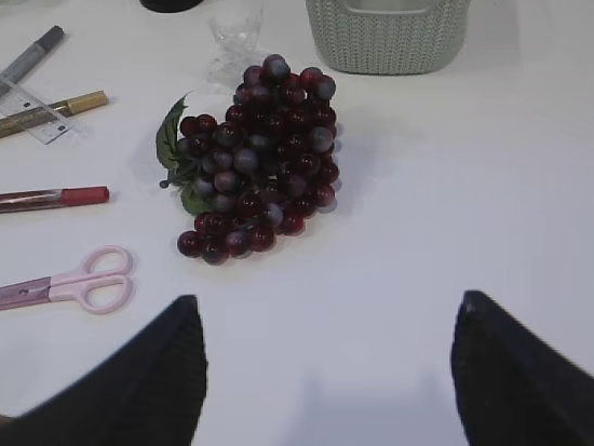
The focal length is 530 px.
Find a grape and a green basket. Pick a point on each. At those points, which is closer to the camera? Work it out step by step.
Grape: at (189, 244), depth ≈ 38.2 cm
Green basket: at (388, 16), depth ≈ 44.5 cm
Compare the depths: 38.2 < 44.5
Closer to the camera: grape
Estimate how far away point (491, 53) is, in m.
0.53
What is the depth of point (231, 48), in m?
0.54
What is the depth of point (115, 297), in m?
0.37
